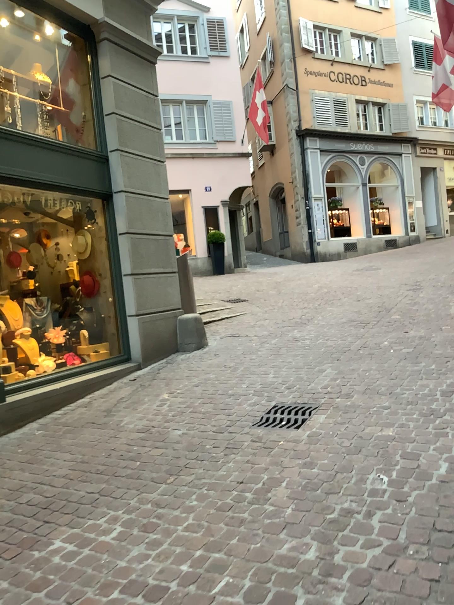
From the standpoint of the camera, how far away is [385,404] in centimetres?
356

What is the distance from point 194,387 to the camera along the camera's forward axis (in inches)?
186

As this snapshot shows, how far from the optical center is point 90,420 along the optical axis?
4152mm

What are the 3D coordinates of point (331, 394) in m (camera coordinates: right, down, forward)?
(0.83, 0.78, 3.97)

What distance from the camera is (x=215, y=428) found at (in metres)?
3.63

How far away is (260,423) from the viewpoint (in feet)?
11.8

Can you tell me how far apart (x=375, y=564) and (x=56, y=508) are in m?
1.71

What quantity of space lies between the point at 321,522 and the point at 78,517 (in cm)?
126

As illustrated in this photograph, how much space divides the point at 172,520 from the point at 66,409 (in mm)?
2425

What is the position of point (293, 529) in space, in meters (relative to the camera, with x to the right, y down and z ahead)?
(0.29, 1.02, 2.20)

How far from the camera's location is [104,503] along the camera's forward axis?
8.93 feet

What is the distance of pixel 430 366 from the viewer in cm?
426

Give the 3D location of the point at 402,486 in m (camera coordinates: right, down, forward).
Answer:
(0.85, 0.92, 2.43)

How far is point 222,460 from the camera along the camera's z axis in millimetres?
3039

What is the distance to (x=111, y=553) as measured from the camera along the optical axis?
7.45ft

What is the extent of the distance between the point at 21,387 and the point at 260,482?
2.98m
